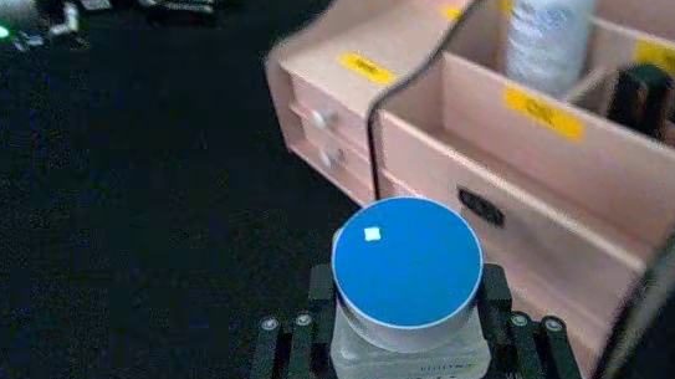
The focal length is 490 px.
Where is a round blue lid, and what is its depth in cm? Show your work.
Pixel: (405, 254)
Edges: (332, 262), (481, 262)
Apparent size = 481 - 332 = 149 px
Physical size ≈ 4.4 cm
Depth = focal length · physical size / apparent size = 490 · 4.4 / 149 = 14.5 cm
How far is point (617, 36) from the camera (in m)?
0.28
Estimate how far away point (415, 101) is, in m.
0.31
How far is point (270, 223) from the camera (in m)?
0.35
